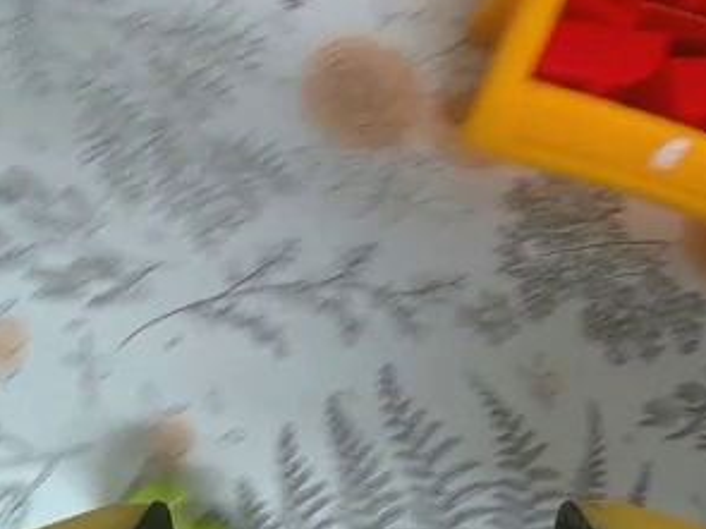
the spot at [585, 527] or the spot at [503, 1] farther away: spot at [503, 1]
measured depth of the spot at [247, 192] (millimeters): 303
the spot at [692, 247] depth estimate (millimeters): 335
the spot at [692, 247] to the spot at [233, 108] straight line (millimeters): 171
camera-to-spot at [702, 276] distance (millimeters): 335
